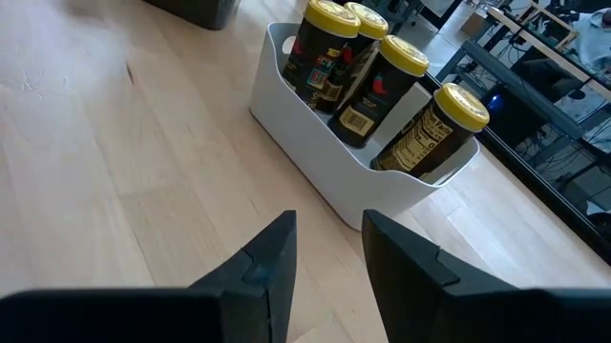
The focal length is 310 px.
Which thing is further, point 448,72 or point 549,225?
point 448,72

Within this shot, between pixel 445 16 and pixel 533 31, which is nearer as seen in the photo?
pixel 533 31

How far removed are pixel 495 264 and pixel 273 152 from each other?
0.257m

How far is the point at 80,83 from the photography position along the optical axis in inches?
9.77

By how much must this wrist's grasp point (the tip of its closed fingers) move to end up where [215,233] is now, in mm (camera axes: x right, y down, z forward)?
(-72, 25, 104)

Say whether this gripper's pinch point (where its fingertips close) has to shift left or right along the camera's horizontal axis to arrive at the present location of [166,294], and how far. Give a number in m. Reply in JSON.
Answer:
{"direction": "left", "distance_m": 0.026}

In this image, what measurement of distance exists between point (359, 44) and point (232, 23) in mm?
211

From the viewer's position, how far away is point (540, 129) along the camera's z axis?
2727mm

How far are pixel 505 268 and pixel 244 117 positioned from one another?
31.1 cm

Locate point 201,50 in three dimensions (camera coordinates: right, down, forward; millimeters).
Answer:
(-115, -136, 348)

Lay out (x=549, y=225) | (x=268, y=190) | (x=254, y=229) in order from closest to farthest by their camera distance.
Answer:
1. (x=254, y=229)
2. (x=268, y=190)
3. (x=549, y=225)

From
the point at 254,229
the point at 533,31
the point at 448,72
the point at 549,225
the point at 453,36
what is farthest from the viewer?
the point at 453,36

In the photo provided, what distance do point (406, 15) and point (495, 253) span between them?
3803 millimetres

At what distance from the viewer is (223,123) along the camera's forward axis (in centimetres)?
28.7

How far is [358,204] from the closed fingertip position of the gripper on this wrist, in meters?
0.143

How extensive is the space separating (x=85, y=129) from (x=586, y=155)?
3748mm

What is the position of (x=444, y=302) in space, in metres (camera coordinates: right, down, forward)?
(0.028, 0.026, 0.061)

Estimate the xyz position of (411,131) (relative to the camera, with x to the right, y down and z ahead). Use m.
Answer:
(0.096, -0.035, 0.279)

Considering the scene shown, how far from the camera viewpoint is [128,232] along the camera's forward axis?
0.625 ft

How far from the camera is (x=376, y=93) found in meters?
0.285

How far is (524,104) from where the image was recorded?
264.7cm

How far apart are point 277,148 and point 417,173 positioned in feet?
0.438

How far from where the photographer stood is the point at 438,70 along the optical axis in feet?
10.691

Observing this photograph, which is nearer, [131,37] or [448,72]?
[131,37]

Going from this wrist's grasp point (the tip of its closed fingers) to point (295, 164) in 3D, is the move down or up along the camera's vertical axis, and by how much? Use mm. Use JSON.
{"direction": "up", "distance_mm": 25}

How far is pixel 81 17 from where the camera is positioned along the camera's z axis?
300 mm

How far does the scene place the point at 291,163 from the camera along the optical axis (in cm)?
29.0
